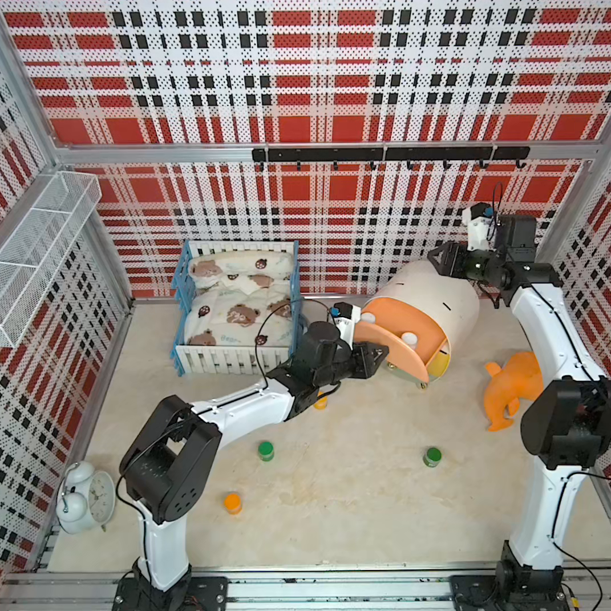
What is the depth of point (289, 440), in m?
0.955
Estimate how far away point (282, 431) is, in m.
0.970
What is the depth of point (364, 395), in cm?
103.0
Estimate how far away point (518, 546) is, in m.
0.655
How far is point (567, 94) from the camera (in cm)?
84.5
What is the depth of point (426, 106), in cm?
85.8
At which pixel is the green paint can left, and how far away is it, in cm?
(265, 450), 90.2 cm
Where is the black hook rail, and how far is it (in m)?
(261, 156), 0.897 m
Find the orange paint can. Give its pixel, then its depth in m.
(233, 505), 0.832 m
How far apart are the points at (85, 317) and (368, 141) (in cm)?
81.6
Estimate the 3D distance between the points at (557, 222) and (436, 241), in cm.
29.6
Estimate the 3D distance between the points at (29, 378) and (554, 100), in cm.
121.1
